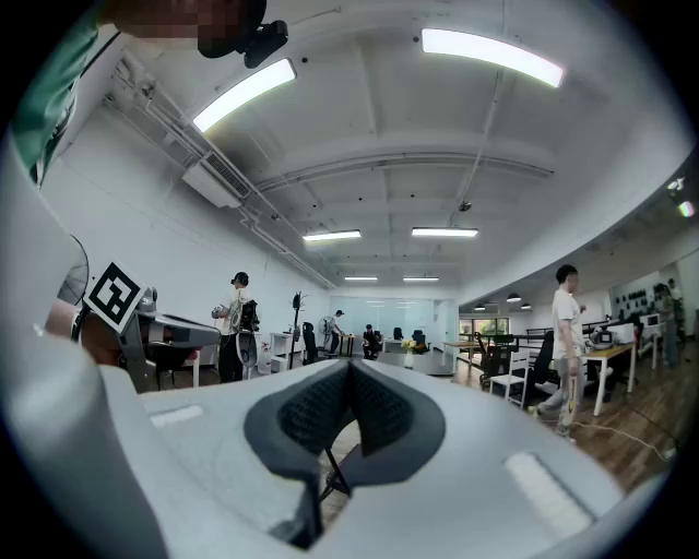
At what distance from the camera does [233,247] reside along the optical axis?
115.21 inches

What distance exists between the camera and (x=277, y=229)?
3996 millimetres

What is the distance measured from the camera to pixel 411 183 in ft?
8.94

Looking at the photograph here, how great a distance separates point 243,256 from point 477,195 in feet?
16.39

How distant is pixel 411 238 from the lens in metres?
4.66

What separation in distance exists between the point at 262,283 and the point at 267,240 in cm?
106.9

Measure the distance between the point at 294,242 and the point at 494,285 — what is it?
18.781 ft

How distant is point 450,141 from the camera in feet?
5.27

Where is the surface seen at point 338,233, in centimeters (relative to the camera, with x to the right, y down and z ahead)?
(-27.8, -86.9, 314.1)

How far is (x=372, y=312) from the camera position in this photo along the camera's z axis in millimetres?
6023

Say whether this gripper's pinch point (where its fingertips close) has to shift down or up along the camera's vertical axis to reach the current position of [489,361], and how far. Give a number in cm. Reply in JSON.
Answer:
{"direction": "down", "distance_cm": 139.2}

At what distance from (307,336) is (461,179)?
3.94 meters

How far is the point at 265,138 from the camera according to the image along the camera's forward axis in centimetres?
182.2

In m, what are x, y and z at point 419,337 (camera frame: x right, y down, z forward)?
(2.439, 2.184, 5.484)

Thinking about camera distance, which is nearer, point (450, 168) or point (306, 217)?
point (450, 168)

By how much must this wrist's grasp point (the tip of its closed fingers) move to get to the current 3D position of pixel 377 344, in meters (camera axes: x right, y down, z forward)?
(0.856, 2.220, 5.191)

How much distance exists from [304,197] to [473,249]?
17.030 feet

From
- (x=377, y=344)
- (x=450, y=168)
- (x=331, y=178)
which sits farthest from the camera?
(x=377, y=344)

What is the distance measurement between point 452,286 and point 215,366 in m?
7.32

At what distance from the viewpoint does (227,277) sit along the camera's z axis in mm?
2818

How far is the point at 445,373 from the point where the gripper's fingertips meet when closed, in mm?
1803

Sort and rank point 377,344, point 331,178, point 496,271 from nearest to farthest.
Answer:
1. point 331,178
2. point 496,271
3. point 377,344

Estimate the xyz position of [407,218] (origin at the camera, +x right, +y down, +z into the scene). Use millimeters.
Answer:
(1361, -1433, 3779)

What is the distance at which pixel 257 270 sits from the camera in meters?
3.61

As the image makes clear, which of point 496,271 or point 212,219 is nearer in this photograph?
point 212,219

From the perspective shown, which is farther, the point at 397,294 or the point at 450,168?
the point at 397,294

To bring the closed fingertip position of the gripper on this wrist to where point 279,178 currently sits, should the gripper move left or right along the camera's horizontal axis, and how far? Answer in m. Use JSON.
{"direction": "left", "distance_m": 1.248}
